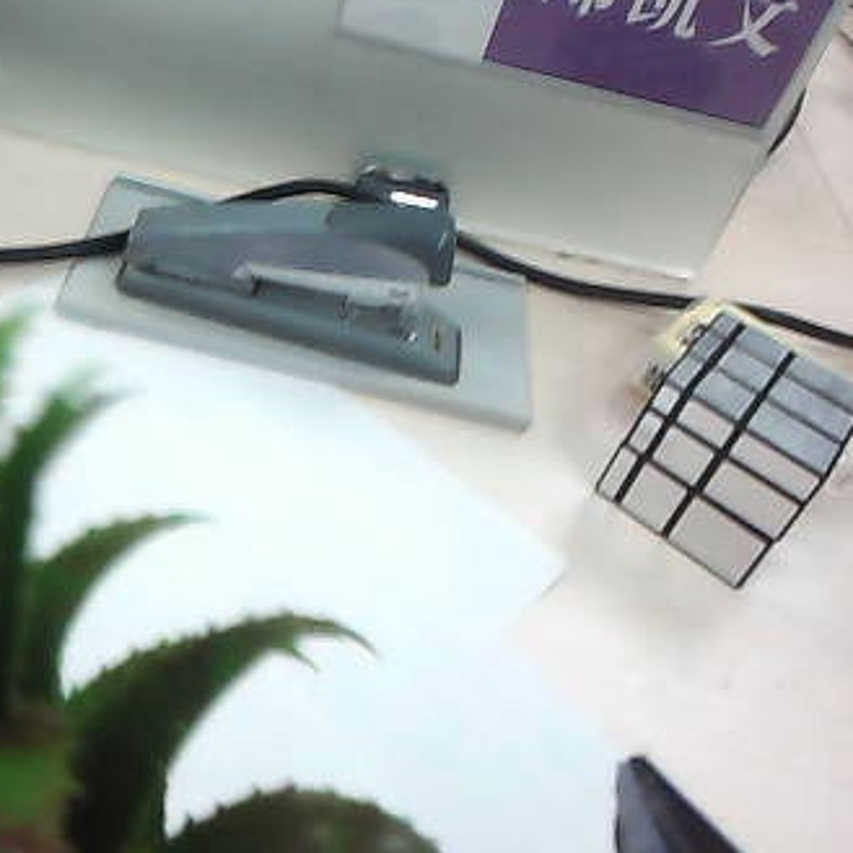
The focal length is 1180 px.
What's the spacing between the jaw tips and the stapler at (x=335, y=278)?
13.5 in
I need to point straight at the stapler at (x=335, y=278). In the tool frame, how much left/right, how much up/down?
right by 1.1 in; down by 5.3 in
